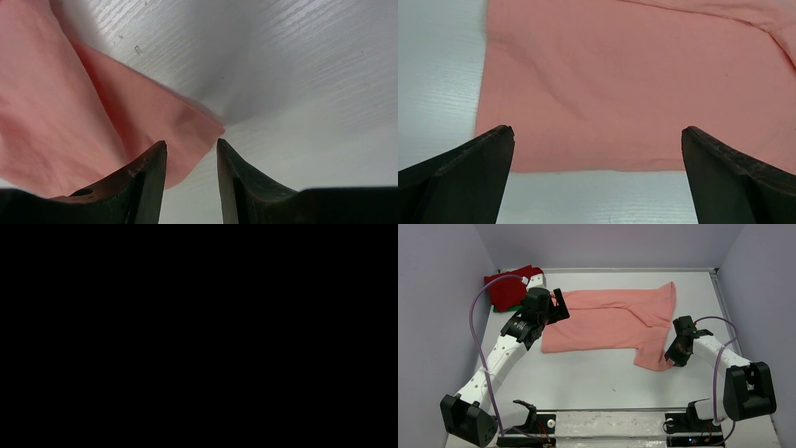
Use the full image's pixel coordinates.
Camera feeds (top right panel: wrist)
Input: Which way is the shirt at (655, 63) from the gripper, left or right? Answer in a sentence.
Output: I'm going with right.
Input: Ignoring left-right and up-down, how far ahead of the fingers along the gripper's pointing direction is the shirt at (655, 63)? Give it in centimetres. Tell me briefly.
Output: About 20.4 centimeters, forward only.
